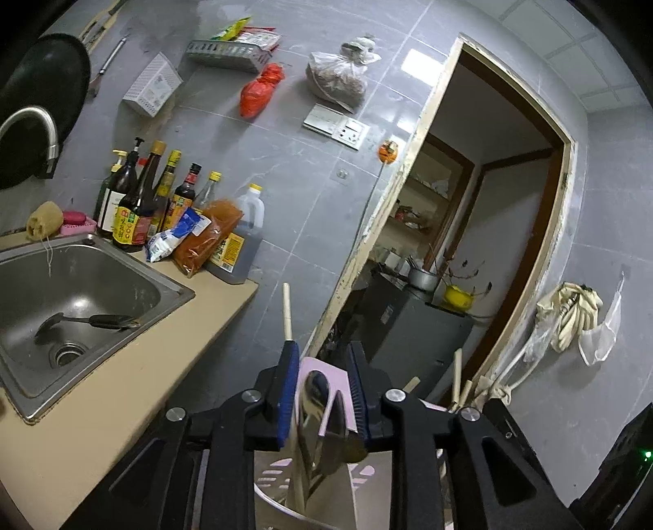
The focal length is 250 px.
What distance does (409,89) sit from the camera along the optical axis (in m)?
0.565

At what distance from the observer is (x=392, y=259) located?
1920mm

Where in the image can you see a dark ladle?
(89, 322)

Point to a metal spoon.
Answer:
(316, 411)

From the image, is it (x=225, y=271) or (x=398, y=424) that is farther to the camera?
(x=225, y=271)

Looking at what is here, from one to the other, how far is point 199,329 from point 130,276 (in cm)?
21.9

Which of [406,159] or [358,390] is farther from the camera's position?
[406,159]

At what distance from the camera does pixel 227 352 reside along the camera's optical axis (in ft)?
2.463

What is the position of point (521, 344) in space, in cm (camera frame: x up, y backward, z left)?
(-24.3, -75.3, -79.7)

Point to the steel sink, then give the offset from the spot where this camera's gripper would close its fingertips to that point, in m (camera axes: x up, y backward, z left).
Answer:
(172, 285), offset (0.032, -0.307, 0.300)

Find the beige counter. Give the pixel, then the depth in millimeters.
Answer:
(122,399), 176 millimeters

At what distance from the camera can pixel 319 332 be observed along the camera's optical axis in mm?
752

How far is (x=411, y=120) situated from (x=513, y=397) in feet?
3.547

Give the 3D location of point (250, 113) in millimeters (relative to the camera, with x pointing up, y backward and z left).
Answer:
(454, -537, 192)

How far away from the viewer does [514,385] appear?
2.358 ft

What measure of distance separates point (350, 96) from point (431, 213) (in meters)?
1.696

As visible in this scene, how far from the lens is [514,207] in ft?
3.830

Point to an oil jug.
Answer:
[241,240]

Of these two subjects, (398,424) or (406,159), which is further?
(406,159)

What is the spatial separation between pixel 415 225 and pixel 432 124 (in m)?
0.906

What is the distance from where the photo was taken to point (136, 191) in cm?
42.7

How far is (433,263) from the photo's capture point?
1.902 m
